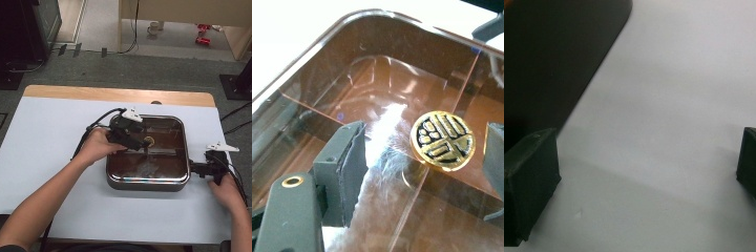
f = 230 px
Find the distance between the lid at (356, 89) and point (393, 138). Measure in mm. Best guess: 70 mm.
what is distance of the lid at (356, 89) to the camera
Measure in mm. It's roughly 248 mm from the lens.
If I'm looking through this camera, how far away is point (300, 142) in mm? Around 218 mm.
